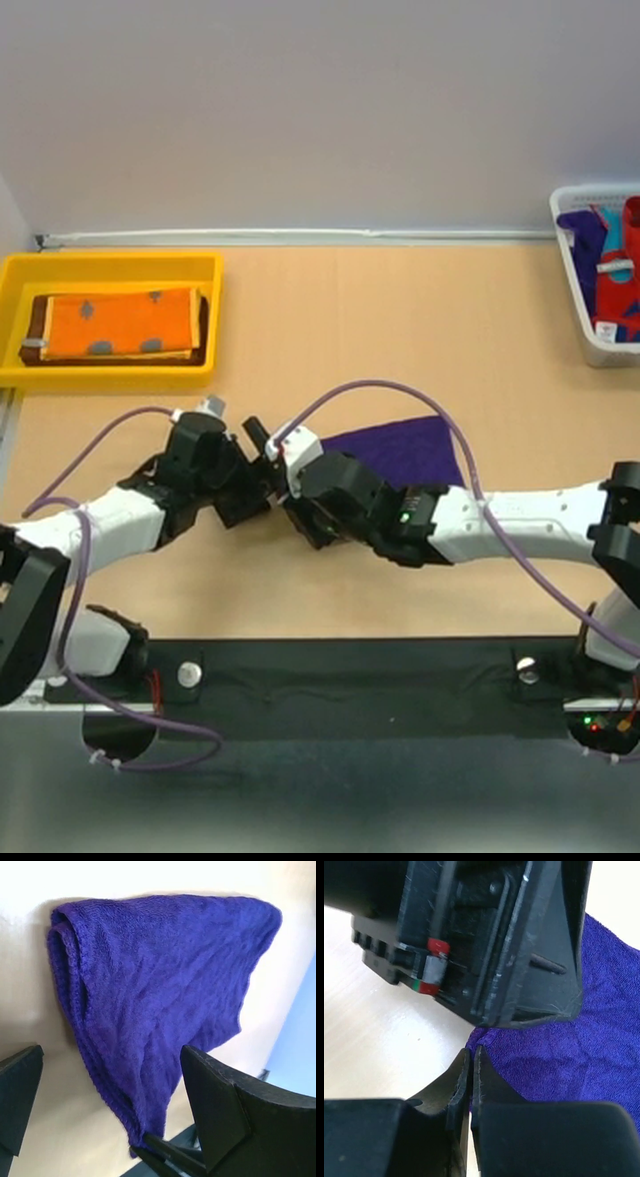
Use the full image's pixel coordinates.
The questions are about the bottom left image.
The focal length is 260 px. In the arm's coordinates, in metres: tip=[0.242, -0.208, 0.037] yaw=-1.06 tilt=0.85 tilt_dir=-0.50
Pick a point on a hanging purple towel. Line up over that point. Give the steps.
Hanging purple towel: pixel (158, 987)
Spot straight below the gripper: (94, 1041)
Error right in the image ≈ 0.068 m
Error up in the image ≈ 0.016 m
Image right, in the arm's axes = (cos(yaw), sin(yaw)) = (cos(-1.06), sin(-1.06)) = (0.489, -0.872)
Image up, in the arm's axes = (-sin(yaw), cos(yaw)) = (0.872, 0.489)
Move = error right * image right + error up * image up = 0.068 * (0.489, -0.872) + 0.016 * (0.872, 0.489) = (0.047, -0.051) m
Goal = tip + move = (0.242, -0.208) + (0.047, -0.051) = (0.289, -0.259) m
Distance to move = sqrt(0.047^2 + (-0.051)^2) = 0.069 m
Already lined up (within 0.02 m)? 0.069 >= 0.02, so no
